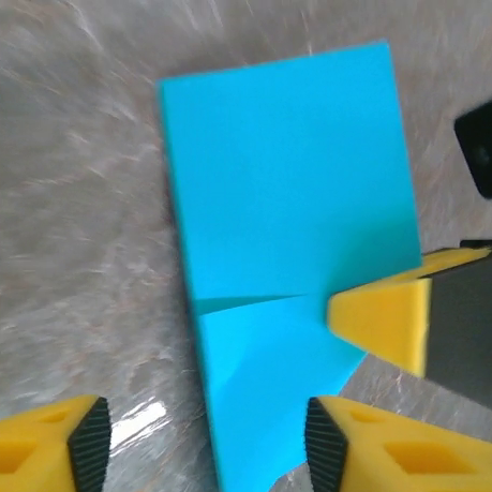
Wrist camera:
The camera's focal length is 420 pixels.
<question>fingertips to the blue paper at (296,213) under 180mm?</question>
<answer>yes</answer>
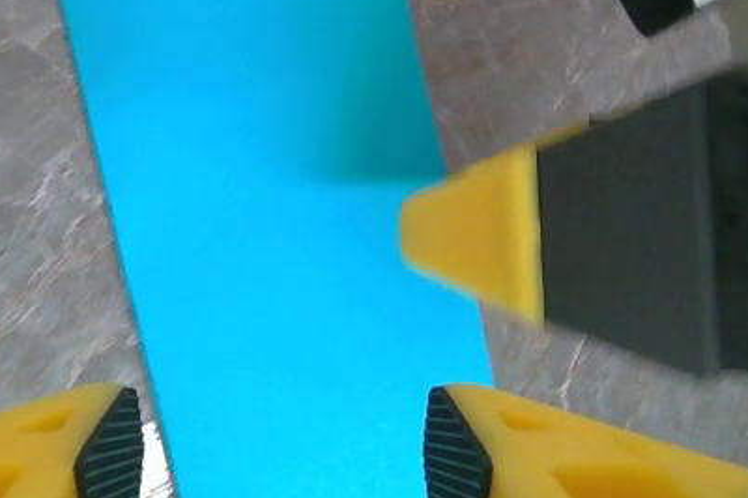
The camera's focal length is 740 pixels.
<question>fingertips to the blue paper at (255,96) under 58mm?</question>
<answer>no</answer>
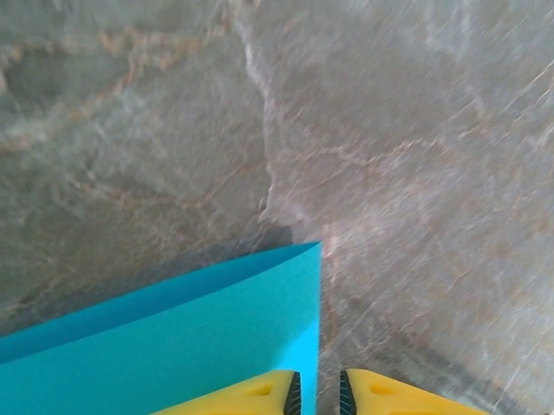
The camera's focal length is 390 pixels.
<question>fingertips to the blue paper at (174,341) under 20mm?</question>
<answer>no</answer>
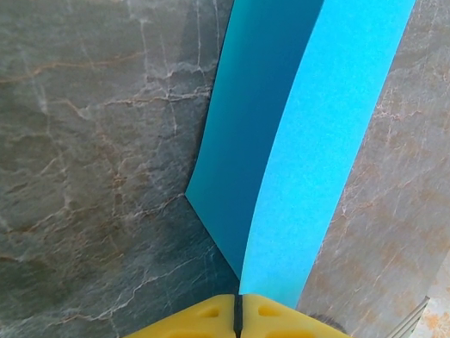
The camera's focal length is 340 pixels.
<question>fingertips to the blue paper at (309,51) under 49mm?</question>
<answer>no</answer>
